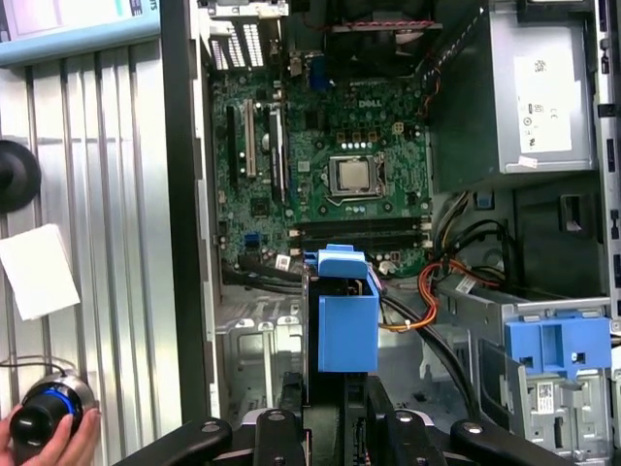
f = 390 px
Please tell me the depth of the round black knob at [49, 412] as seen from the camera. 39.7 cm.
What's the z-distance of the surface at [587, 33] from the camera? 30.7 cm.
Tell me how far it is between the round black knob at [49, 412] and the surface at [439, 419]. 40.9 cm.
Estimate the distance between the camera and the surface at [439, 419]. 40.0 cm.
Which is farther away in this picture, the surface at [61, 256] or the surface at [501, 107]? The surface at [61, 256].
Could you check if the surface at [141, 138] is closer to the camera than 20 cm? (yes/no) No.
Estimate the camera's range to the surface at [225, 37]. 33.9 cm.
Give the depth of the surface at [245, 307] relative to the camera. 40.0 cm.
